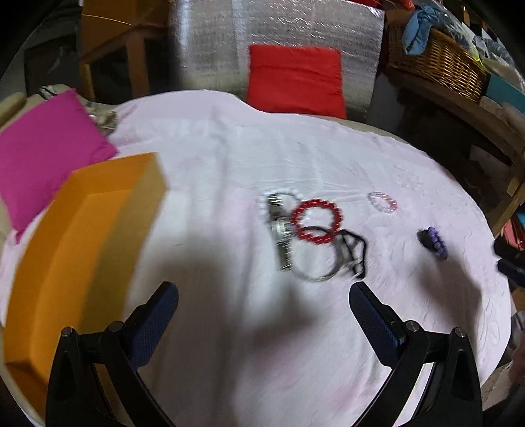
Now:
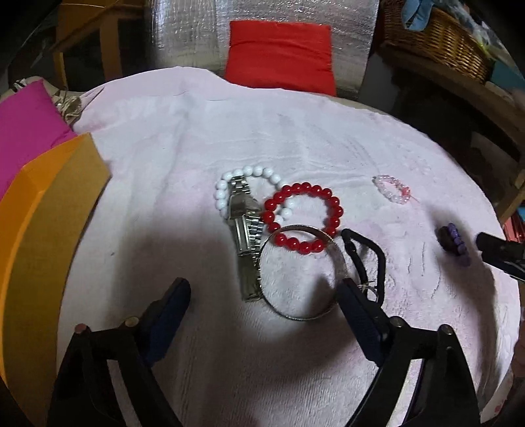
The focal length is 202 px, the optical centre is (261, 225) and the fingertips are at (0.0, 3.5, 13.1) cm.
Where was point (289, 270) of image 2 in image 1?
[308, 252]
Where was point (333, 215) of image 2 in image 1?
[337, 220]
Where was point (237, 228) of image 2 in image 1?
[274, 227]
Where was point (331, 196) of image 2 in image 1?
[336, 208]
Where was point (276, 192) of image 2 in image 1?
[299, 205]
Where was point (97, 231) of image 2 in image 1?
[164, 228]
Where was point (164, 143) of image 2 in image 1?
[209, 164]
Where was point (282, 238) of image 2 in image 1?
[303, 234]
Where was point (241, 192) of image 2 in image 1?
[277, 205]
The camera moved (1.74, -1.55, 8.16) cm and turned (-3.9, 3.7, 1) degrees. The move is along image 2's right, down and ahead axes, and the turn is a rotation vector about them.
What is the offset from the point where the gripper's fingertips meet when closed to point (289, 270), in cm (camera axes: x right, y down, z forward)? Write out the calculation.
Same point in image 1: (308, 252)
Lens distortion: small
With the camera's turn undone = (308, 252) rotated by (3.9, -3.7, -1) degrees = (295, 237)
Parallax in y = 237 - 270 = -33 px
Pixels from centre = 237 - 225 = 12 px
Depth = (focal length * move down - pixels from centre * move ahead) / parallax = (202 * (-1.55) - 12 * 8.16) / (-33) = (-313.1 - 97.92) / (-33) = -411.02 / (-33) = 12.5 cm
Right of the camera = (x - centre x) * depth / focal length = (289 - 261) * 12.5 / 202 = 1.7 cm
Down from the camera = (y - centre y) * depth / focal length = (270 - 225) * 12.5 / 202 = 2.8 cm
From the fingertips = (right, down, depth) - fingertips = (1.7, 2.8, 12.5) - (0.0, 3.5, 13.1) = (1.7, -0.7, -0.6) cm
Between the fingers? yes
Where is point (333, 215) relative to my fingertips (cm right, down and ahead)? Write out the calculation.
Same point in image 1: (337, 220)
Lens distortion: small
With the camera's turn undone = (337, 220) rotated by (3.9, -3.7, -1) degrees = (323, 205)
Parallax in x = 323 - 333 = -10 px
Pixels from centre = 323 - 261 = 62 px
Depth = (focal length * move right - pixels from centre * move ahead) / parallax = (202 * 1.74 - 62 * 8.16) / (-10) = (351.48 - 505.92) / (-10) = -154.44 / (-10) = 15.4 cm
Right of the camera: about 5.8 cm
Down from the camera: about -0.8 cm
From the fingertips = (right, down, depth) - fingertips = (5.8, -0.8, 15.4) - (0.0, 3.5, 13.1) = (5.8, -4.3, 2.3) cm
Between the fingers? no
